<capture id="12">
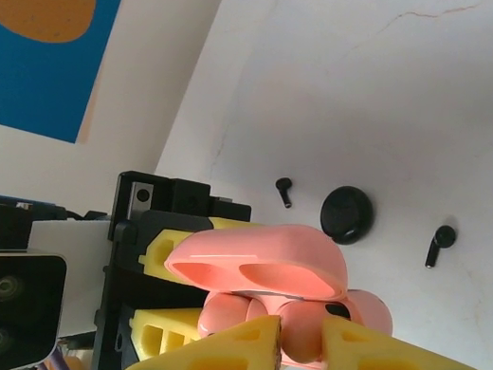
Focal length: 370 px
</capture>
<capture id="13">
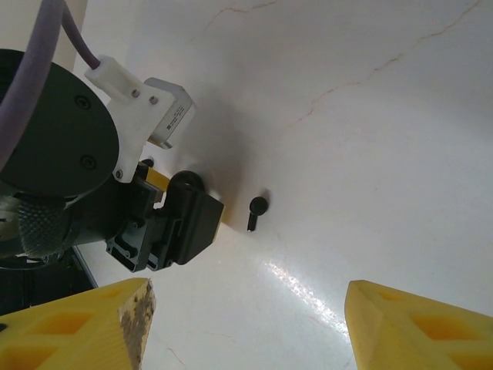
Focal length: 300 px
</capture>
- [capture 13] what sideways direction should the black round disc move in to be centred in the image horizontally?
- Right.
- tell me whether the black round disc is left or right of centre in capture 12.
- Right.
